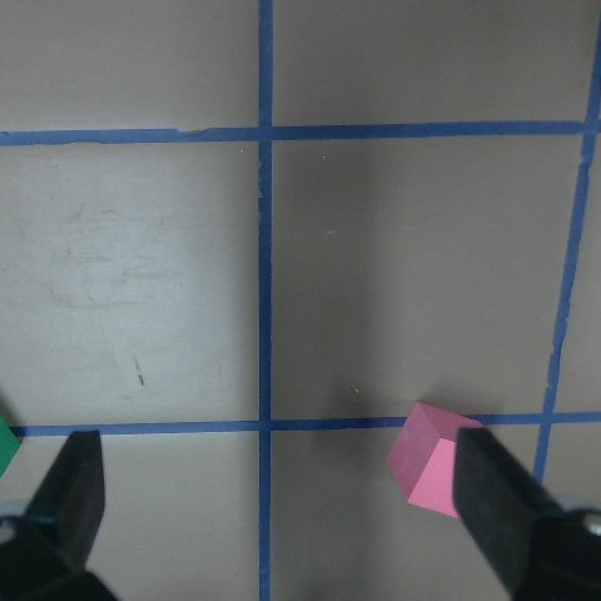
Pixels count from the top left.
Input: I need to know whether the pink cube is less than 15 cm from the hand's fingertips.
Output: No.
